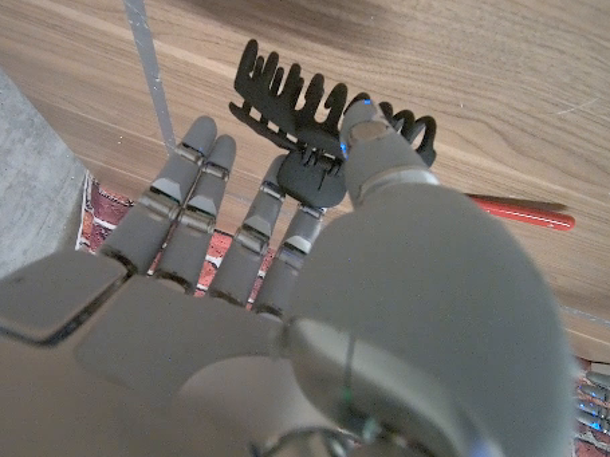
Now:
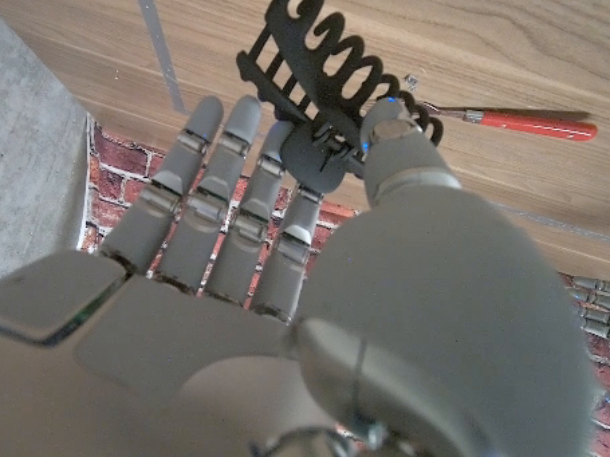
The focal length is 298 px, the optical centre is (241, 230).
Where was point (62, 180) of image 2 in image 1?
[53, 234]
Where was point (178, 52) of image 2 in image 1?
[181, 127]
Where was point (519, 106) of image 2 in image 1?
[500, 195]
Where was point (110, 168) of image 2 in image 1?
[103, 223]
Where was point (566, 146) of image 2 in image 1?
[547, 232]
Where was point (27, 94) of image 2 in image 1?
[30, 153]
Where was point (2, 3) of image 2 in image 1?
[18, 74]
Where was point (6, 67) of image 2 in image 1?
[12, 128]
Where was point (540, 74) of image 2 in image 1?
[518, 170]
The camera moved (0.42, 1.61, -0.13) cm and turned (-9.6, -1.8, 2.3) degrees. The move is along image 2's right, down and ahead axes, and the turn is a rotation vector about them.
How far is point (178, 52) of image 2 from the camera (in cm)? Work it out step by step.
Same point in image 1: (181, 127)
Lens distortion: small, but non-square pixels can throw off triangulation
Depth by eye ≈ 34.7 cm
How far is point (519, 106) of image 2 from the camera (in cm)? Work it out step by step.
Same point in image 1: (500, 195)
Lens distortion: small, but non-square pixels can throw off triangulation
Depth by eye ≈ 27.9 cm
